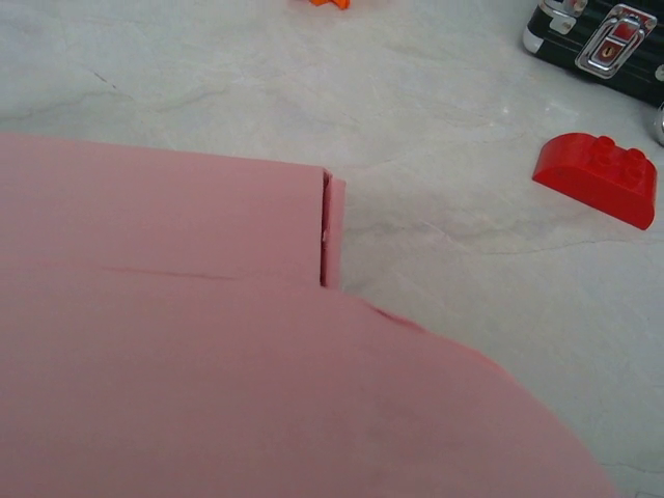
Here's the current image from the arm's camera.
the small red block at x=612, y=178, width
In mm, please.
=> 35
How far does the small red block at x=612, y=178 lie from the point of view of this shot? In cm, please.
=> 20.7
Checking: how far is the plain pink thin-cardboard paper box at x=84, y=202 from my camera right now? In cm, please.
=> 16.7
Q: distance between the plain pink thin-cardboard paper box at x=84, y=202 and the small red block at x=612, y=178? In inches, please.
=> 9.9
